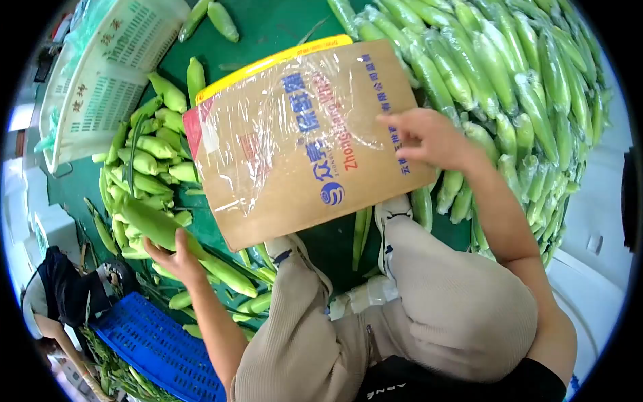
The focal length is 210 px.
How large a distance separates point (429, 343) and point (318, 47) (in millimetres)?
583

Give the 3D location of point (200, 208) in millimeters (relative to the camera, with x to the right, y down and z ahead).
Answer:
(-375, 23, 569)

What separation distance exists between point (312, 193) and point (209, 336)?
34.3 cm

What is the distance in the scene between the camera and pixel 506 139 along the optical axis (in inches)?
12.70

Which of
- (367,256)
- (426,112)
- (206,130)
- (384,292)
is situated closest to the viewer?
(426,112)

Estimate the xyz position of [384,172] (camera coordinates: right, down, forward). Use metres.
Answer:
(0.111, -0.050, 0.359)

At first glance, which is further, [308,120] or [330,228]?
[330,228]

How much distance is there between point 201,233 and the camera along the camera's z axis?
1.896 ft

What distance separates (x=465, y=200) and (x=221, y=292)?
0.828 metres

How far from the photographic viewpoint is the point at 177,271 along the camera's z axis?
296 mm

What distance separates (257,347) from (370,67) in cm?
47.6

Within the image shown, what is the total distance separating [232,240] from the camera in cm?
36.9

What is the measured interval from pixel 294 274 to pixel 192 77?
595 mm

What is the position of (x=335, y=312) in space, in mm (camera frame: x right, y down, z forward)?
(41, 331, 556)

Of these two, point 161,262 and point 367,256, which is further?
point 367,256

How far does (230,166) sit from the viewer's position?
337 millimetres

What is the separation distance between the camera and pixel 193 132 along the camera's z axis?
1.063 ft

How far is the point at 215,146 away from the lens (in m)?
0.330

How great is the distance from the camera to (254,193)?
35.4 centimetres

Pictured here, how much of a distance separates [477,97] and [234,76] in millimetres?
569

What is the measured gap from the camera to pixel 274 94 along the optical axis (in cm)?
31.9

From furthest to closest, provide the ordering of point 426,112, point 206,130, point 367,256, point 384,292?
point 367,256
point 384,292
point 206,130
point 426,112
